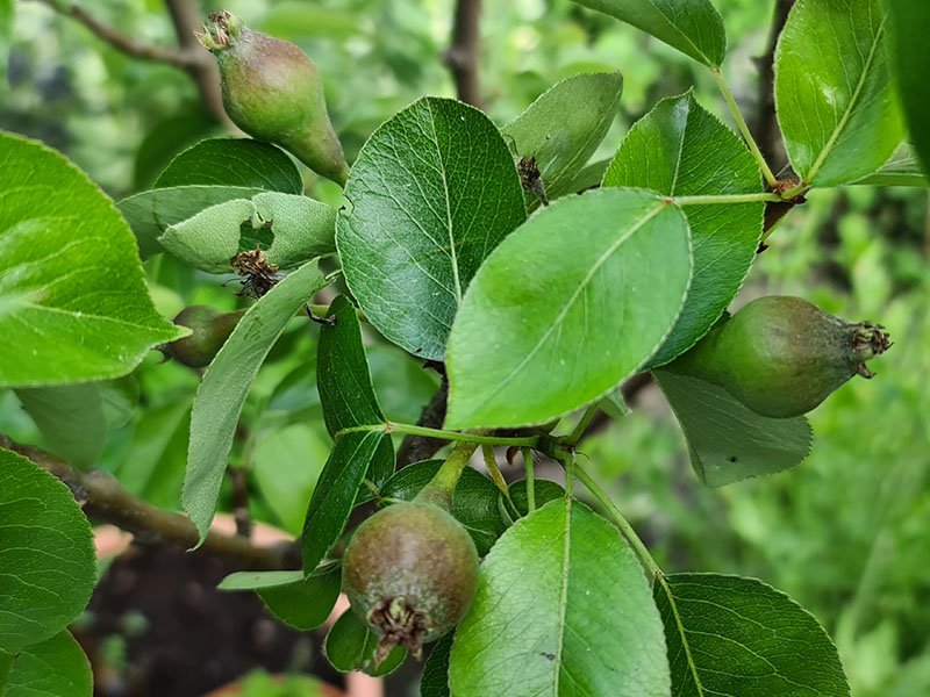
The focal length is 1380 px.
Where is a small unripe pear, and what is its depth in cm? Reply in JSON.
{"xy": [784, 356], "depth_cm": 25.6}
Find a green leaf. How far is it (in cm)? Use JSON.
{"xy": [235, 390], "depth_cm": 26.9}
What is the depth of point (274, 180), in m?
0.308
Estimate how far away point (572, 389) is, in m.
0.234
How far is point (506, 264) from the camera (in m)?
0.239
